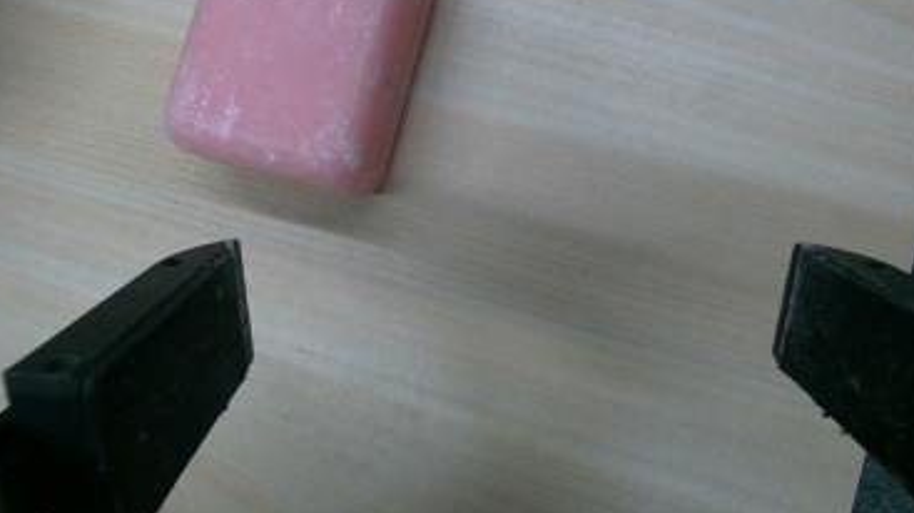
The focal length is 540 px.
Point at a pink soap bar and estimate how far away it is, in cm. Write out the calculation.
Location: (285, 105)
Endpoints: (198, 7), (412, 65)
Size in pixels = √((412 - 198)² + (65 - 7)²) = 222 px
True size ≈ 5.3 cm
Depth = focal length × true size / size in pixels = 540 × 5.3 / 222 = 12.9 cm
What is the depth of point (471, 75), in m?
0.151
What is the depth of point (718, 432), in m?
0.138
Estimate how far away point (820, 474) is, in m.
0.134
